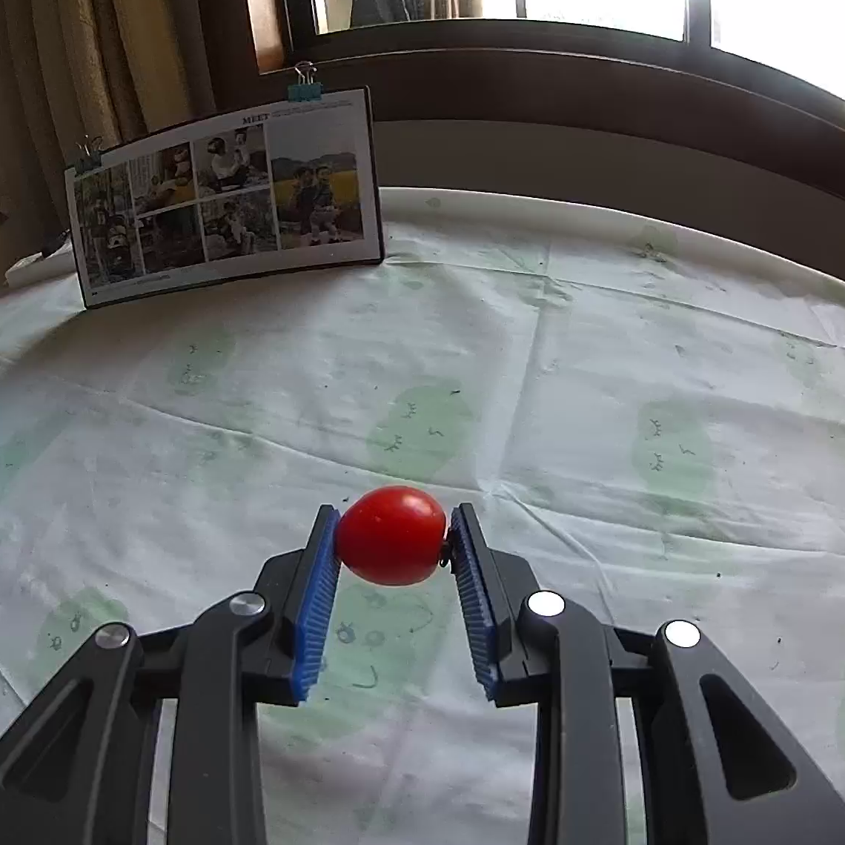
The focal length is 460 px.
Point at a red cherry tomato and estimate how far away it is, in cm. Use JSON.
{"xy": [391, 534], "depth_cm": 10.7}
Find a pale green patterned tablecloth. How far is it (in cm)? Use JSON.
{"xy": [549, 373], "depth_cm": 23.4}
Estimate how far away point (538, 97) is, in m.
0.527
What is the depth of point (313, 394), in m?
0.240
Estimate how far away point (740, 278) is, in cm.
29.7
